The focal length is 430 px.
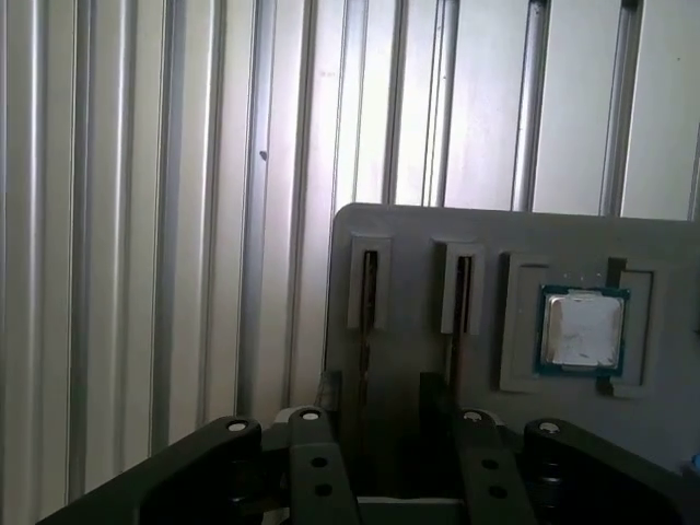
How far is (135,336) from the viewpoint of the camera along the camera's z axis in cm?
20.2

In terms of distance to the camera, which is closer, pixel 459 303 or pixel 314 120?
pixel 459 303

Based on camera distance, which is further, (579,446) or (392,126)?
(392,126)

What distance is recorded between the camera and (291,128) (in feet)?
0.629

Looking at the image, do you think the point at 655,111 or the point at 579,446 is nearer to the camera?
the point at 579,446

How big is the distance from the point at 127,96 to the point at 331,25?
3.83 inches

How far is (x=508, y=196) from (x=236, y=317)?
13.4 centimetres

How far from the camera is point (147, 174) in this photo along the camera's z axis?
19.6cm

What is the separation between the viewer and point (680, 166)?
187mm

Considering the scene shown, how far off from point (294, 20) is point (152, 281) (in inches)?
5.26

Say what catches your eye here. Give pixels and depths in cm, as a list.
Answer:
- grey holder block (416,234): 18.3 cm
- ram (370,288): 16.8 cm
- small square silver chip (583,330): 17.5 cm

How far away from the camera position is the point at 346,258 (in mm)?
184

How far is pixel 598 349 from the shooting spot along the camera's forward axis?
0.176 m

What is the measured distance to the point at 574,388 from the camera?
0.187 metres

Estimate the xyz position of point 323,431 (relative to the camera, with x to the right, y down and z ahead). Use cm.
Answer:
(-0.7, 4.0, 10.5)

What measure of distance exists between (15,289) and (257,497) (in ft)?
0.571

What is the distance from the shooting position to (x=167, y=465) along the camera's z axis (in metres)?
0.088

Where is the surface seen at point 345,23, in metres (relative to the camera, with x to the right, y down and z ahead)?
(-0.002, -0.107, 0.188)
